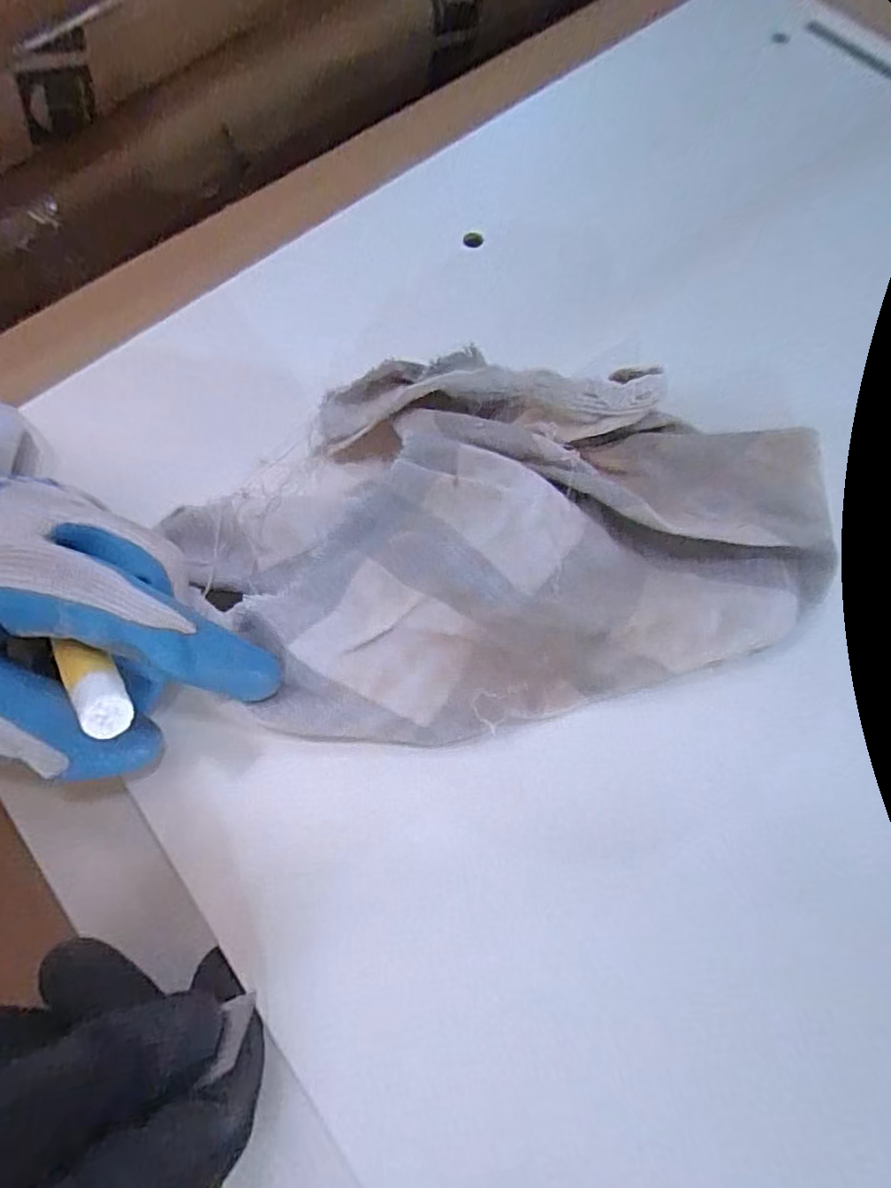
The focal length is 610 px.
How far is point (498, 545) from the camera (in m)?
0.196
